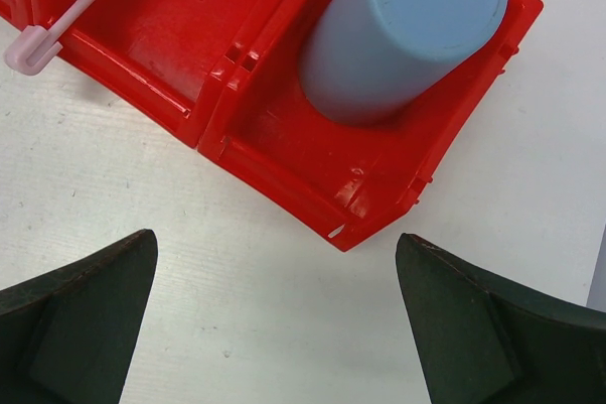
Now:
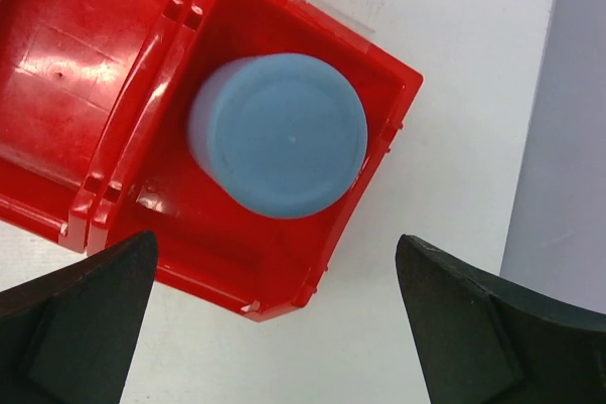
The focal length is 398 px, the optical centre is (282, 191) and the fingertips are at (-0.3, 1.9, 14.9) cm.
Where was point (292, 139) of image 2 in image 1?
out of view
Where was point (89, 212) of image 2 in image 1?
[224, 79]
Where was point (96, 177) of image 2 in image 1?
[237, 47]
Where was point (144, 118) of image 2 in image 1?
out of view
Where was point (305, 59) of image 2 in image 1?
out of view
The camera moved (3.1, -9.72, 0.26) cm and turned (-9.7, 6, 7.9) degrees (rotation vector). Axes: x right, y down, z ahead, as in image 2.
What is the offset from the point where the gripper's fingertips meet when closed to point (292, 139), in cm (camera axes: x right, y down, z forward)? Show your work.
Match in image 1: out of view, so can't triangulate
Depth by eye ≈ 14.4 cm
Right of the camera = (x - centre x) × depth / focal length = (292 - 282) × 14.4 / 398 = 0.4 cm
Down from the camera = (y - centre y) × depth / focal length = (139 - 191) × 14.4 / 398 = -1.9 cm
From the fingertips = (right, down, depth) - fingertips = (0.4, -1.9, 14.4) - (-0.3, 1.9, 14.9) = (0.7, -3.8, -0.5) cm
Would closing now pinch that exact spot? no
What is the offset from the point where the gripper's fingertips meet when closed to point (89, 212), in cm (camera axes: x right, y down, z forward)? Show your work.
Match in image 1: (224, 79)
Lens distortion: small
Without the rotation = (224, 79) rotated by (9.7, -6, -7.9) degrees = (154, 11)
Shift in y = 11 - 212 = -201 px
Pixels from centre = 11 - 191 = -180 px
Depth = (focal length × move down - pixels from centre × move ahead) / shift = (398 × (-9.72) - (-180) × 0.26) / (-201) = (-3868.56 - (-46.8)) / (-201) = -3821.76 / (-201) = 19.0 cm
Right of the camera = (x - centre x) × depth / focal length = (89 - 282) × 19.0 / 398 = -9.2 cm
Down from the camera = (y - centre y) × depth / focal length = (212 - 191) × 19.0 / 398 = 1.0 cm
From the fingertips = (right, down, depth) - fingertips = (-9.2, 1.0, 19.0) - (-0.3, 1.9, 14.9) = (-8.9, -0.9, 4.1) cm
Would closing now pinch that exact spot? no
